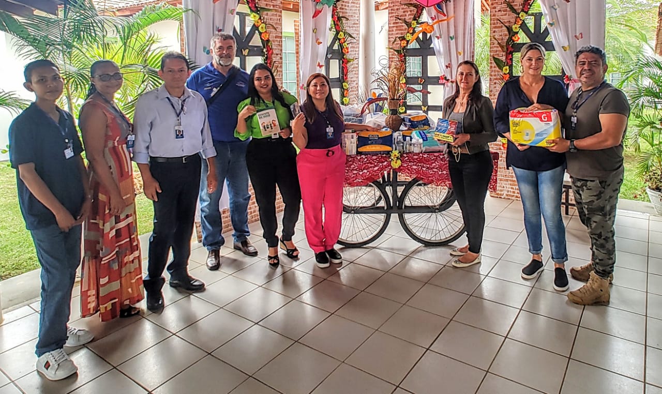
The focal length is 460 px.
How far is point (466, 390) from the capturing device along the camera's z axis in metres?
2.25

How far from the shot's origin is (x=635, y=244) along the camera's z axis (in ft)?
13.6

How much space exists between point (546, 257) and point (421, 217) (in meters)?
1.31

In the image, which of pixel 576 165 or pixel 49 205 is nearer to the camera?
pixel 49 205

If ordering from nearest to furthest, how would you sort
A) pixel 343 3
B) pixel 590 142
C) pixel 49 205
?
pixel 49 205, pixel 590 142, pixel 343 3

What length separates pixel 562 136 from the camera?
3021mm

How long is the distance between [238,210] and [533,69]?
262cm

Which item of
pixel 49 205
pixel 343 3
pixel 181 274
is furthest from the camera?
pixel 343 3

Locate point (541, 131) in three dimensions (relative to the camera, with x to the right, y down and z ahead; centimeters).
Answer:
(134, -42, 292)

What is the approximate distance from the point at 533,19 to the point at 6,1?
5.13 m

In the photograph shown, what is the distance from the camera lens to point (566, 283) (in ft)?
10.8

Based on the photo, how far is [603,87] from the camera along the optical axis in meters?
2.80

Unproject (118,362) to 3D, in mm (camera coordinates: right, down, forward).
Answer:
(-1184, 922, 2539)

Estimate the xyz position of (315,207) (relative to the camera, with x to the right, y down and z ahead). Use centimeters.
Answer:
(-13, 9, 367)

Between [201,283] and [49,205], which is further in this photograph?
[201,283]

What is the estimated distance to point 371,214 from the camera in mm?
4309

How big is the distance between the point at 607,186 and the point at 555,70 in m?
6.05

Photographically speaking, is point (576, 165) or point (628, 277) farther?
point (628, 277)

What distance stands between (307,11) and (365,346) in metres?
4.04

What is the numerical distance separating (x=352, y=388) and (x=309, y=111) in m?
1.96

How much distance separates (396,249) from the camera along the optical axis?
13.6ft

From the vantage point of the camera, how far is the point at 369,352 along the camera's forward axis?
2584 mm

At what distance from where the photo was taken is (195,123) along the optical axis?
10.00 ft
